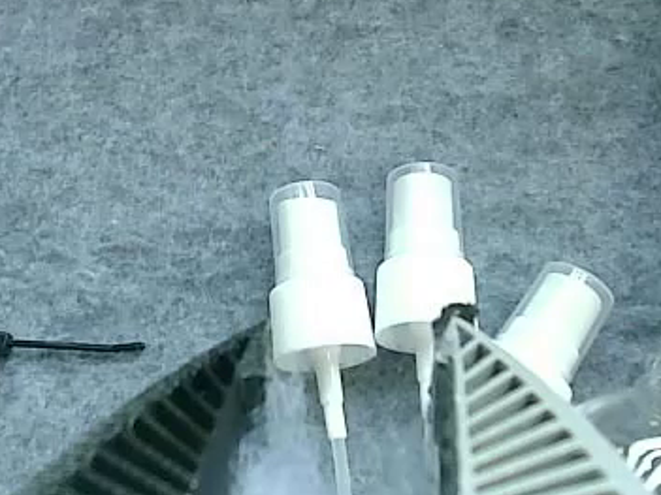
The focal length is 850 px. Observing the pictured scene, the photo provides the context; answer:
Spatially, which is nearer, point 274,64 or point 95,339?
point 95,339

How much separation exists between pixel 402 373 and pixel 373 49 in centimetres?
9.0

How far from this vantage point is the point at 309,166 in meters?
0.219

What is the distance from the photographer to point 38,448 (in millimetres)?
193

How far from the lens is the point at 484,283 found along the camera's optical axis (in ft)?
0.675

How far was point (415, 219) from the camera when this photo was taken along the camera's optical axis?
19.4 centimetres

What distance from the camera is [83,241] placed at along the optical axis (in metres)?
0.212

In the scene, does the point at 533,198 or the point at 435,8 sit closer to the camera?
the point at 533,198

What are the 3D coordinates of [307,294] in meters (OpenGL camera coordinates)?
(-0.005, -0.010, -0.186)

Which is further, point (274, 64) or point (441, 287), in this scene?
point (274, 64)

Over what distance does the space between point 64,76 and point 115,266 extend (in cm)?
5.9

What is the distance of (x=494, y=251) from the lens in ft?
0.685

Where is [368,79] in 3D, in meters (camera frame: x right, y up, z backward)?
(0.010, 0.045, -0.228)

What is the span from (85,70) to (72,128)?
18 mm

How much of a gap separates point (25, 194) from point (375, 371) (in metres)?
0.101

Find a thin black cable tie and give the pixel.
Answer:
(0, 343)

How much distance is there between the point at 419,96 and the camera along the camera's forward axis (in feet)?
0.740

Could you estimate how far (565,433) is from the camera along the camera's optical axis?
102 millimetres
